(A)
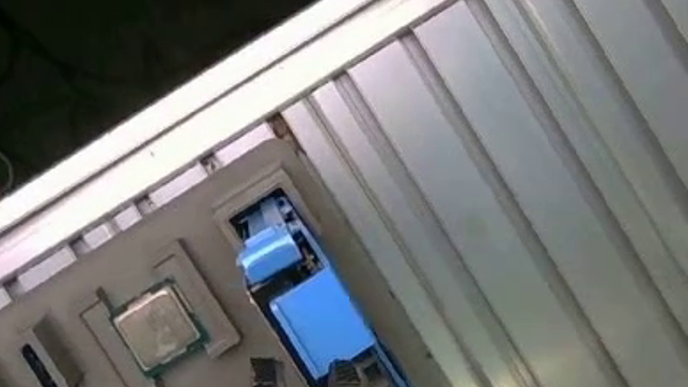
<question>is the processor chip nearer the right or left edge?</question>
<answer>left</answer>
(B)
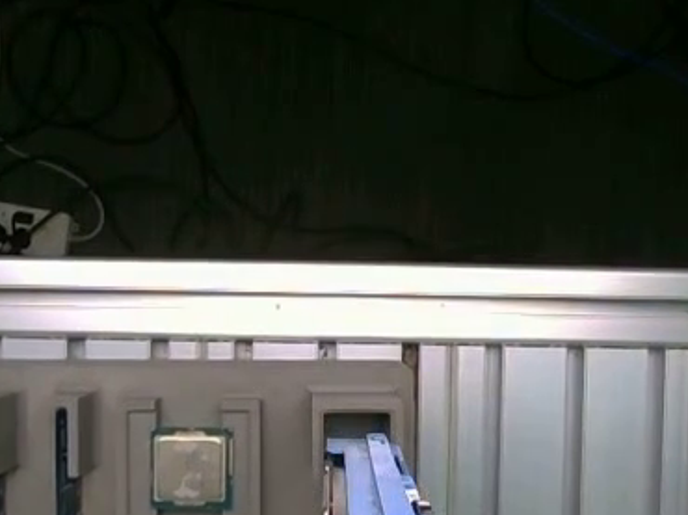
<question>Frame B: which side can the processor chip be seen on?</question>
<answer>left</answer>
